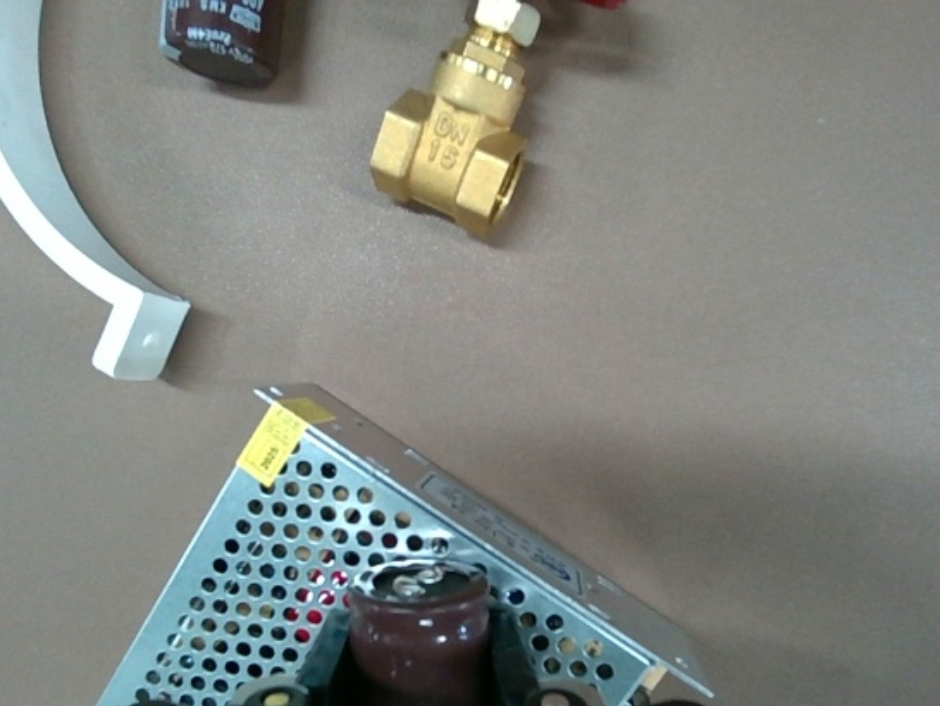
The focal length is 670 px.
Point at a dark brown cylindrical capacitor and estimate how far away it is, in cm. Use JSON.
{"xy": [221, 38], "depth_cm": 16.4}
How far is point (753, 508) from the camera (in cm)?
18.4
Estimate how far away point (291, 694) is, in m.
0.120
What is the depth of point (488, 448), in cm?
19.3
